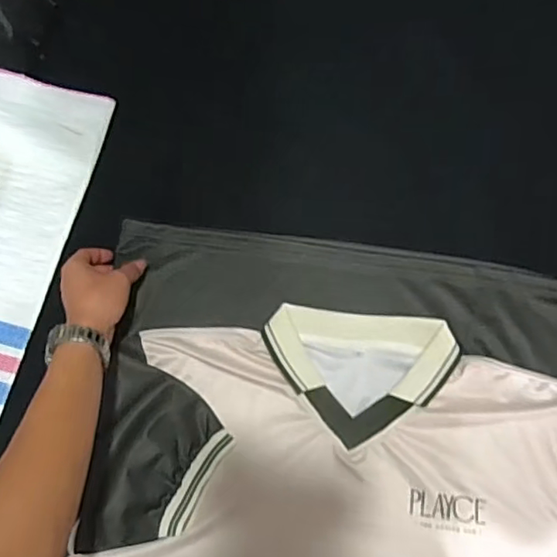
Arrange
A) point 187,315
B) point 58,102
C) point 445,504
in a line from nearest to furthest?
point 445,504
point 187,315
point 58,102

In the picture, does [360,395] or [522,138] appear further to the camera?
[522,138]

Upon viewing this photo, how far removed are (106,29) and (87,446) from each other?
1.941 ft

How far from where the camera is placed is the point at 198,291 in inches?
27.26

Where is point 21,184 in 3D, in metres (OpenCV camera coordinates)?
(-0.341, -0.120, 0.745)

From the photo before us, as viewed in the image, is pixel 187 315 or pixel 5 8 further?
pixel 5 8

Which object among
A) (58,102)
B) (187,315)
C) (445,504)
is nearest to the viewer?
(445,504)

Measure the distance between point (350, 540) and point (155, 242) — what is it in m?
0.405

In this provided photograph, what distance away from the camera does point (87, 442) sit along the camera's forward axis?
19.15 inches

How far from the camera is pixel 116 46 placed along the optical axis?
0.807 metres

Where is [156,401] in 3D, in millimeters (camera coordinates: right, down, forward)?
(-143, 144, 643)

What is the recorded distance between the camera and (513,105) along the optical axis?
2.718 feet

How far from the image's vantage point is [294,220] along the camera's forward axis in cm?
82.2

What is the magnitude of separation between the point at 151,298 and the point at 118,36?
0.387m

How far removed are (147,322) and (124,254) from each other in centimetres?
8.7

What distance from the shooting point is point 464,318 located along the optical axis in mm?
680

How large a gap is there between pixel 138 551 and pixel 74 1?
2.379 feet

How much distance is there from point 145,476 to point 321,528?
200 mm

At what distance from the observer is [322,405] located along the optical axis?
0.645 m

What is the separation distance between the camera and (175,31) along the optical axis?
842 mm

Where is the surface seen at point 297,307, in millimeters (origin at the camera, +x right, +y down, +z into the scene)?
(19, 37, 662)

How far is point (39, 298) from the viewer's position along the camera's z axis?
2.263ft
